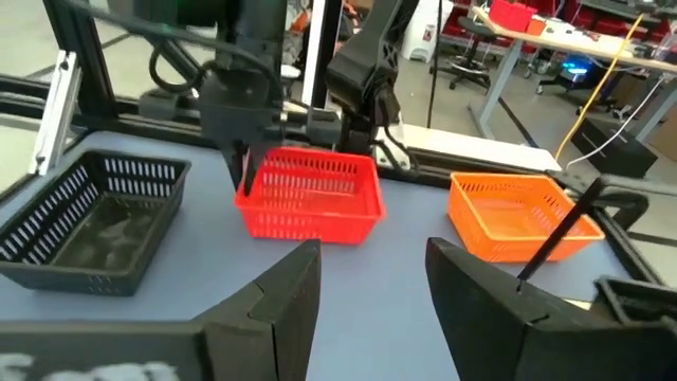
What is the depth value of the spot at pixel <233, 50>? Its depth is about 0.248m.
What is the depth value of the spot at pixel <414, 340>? Its depth is about 0.305m.
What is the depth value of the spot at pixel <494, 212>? Its depth is about 0.467m.
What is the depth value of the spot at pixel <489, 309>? Its depth is about 0.069m.
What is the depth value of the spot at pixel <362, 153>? Its depth is about 0.477m.
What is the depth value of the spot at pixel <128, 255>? Its depth is about 0.318m.
